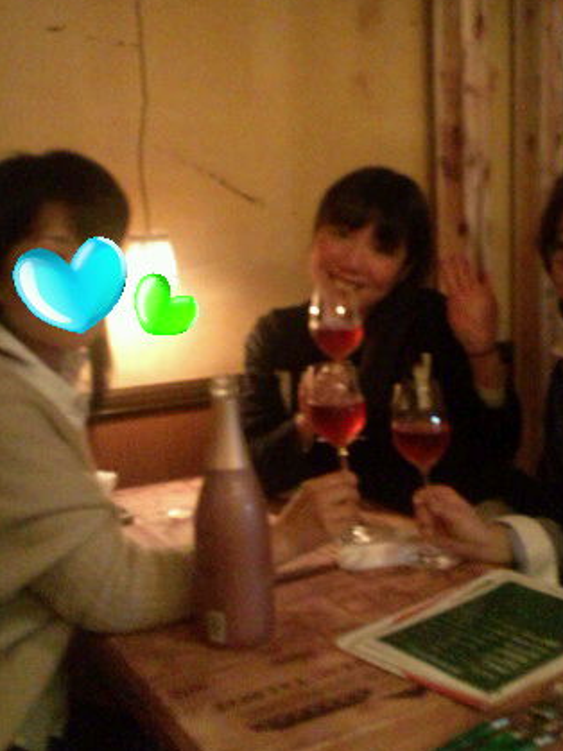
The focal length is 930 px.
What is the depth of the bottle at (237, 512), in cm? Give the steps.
Edges: (234, 378), (232, 649)
True size: about 31.4 cm
Apparent size = sqrt((234 - 232)^2 + (649 - 378)^2) = 271 px
Distance from the camera = focal length * true size / apparent size = 930 * 31.4 / 271 = 107.8 cm
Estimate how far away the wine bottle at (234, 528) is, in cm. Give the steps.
Edges: (234, 377), (233, 648)
True size: about 31.3 cm
Apparent size = sqrt((234 - 233)^2 + (648 - 377)^2) = 271 px
Distance from the camera = focal length * true size / apparent size = 930 * 31.3 / 271 = 107.4 cm
